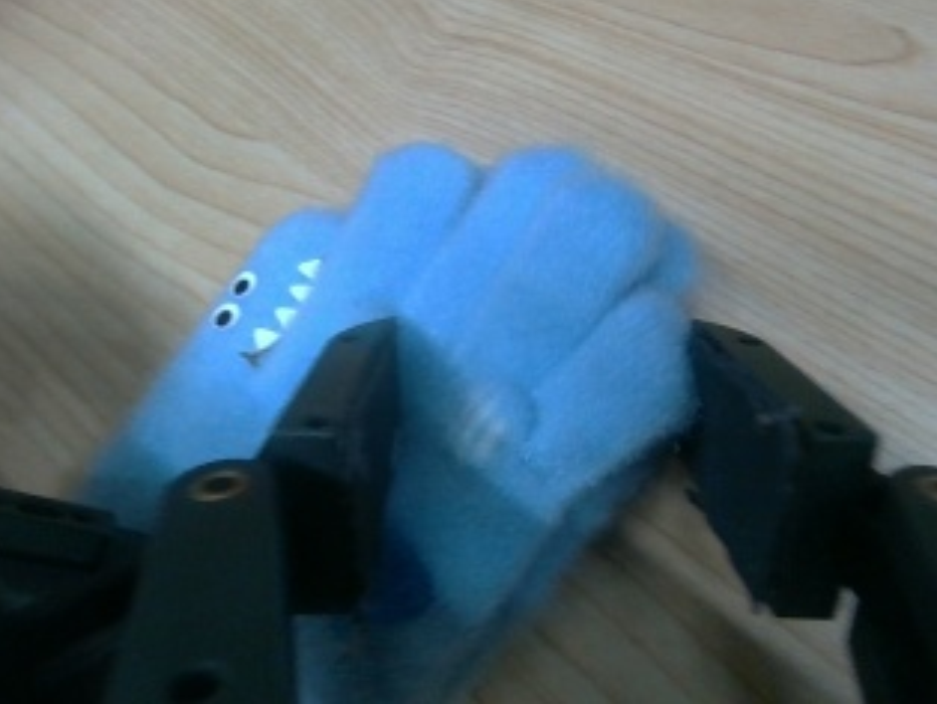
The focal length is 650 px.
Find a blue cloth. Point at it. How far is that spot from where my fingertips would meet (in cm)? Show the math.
Where the fingertips would meet: at (527, 383), depth ≈ 11.2 cm
Blue cloth: at (523, 264), depth ≈ 9.0 cm
Forward = object depth - fingertip depth = 9.0 - 11.2 = -2.2 cm
Right of the fingertips ≈ -0.2 cm
Down from the fingertips ≈ -1.8 cm
Straight-line distance = √(forward² + right² + down²) = √((-2.2)² + (-0.2)² + (-1.8)²) = 2.8 cm
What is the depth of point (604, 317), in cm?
8.6
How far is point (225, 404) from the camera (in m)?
0.097
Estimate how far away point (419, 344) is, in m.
0.090
